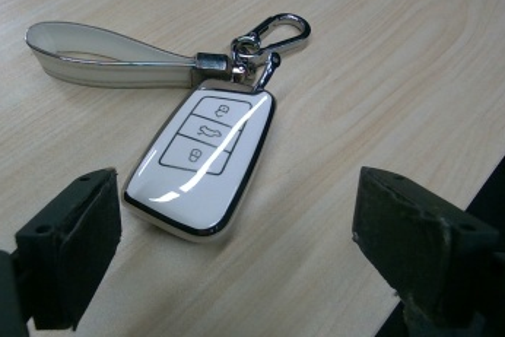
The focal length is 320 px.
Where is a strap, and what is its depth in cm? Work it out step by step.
Location: (78, 41)
Edge pixels: (26, 43), (201, 78)
Span in pixels = sqrt((201 - 26)^2 + (78 - 43)^2) = 178 px
Physical span: about 7.7 cm
Distance from the camera = focal length * physical span / span in pixels = 320 * 7.7 / 178 = 13.8 cm
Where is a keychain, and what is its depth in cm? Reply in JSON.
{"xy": [189, 180], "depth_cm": 11.1}
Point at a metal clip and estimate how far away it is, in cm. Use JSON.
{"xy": [250, 56], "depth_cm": 14.6}
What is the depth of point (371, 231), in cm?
8.4
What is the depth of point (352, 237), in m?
0.118
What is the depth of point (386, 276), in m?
0.079
